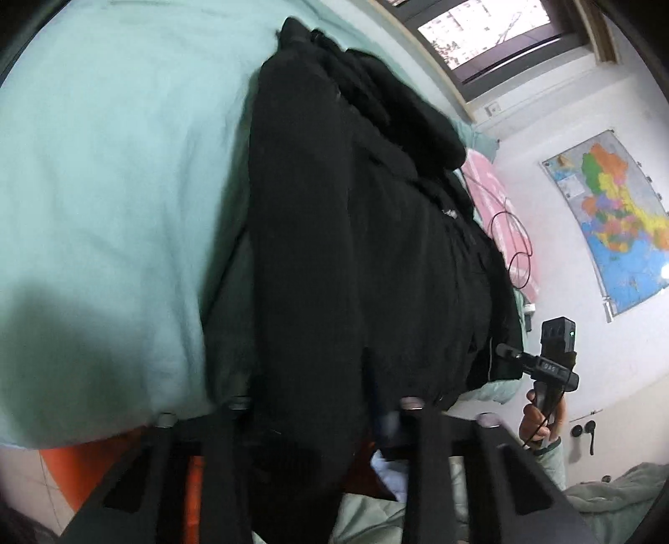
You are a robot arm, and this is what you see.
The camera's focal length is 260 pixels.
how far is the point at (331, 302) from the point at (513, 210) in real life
46.1 in
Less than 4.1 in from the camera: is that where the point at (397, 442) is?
yes
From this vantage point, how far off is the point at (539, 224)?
37.8 in
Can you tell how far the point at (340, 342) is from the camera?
3.6 in
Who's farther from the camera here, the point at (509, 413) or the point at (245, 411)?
the point at (509, 413)
